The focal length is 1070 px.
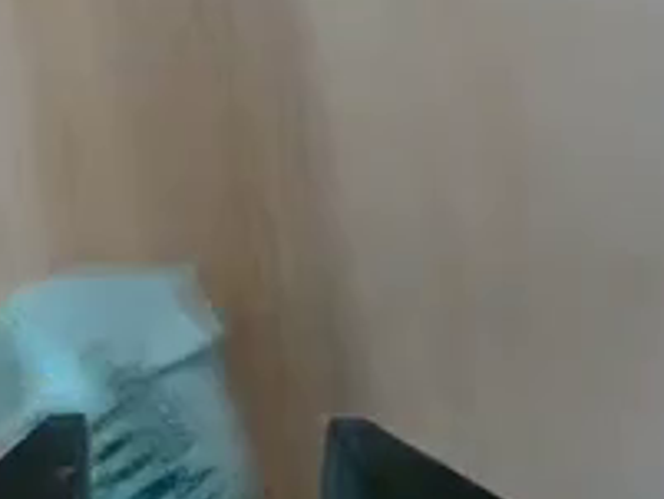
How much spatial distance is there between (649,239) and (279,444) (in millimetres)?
54

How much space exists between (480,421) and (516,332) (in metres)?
0.01

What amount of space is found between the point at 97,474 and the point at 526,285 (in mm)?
59

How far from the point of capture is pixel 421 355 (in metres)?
0.14

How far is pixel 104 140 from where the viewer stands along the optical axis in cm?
12.1

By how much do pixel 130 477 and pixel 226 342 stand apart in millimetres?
21

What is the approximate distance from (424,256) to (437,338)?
10mm

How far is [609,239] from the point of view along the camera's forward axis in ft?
0.47

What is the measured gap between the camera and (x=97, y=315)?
116 mm

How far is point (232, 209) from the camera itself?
12.7 centimetres

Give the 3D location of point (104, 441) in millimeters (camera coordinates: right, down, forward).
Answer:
(-24, 21, 112)

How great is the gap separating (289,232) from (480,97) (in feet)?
0.10

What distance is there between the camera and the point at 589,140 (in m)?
0.14

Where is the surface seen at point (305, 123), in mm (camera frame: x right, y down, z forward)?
(-4, -15, 130)

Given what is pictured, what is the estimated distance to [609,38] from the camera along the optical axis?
0.14 m

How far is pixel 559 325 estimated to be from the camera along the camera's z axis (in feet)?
0.46

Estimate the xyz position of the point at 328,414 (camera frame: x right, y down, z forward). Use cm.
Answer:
(-0.1, 2.0, 13.1)

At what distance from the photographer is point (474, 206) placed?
5.41 inches
